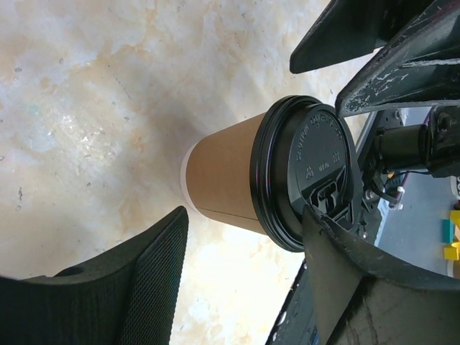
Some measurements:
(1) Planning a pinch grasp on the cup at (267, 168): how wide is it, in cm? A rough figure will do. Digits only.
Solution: 10
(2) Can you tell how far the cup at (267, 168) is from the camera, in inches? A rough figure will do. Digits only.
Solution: 6
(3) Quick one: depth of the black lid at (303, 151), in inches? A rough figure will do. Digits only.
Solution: 6
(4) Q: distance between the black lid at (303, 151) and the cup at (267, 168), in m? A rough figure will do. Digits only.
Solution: 0.02
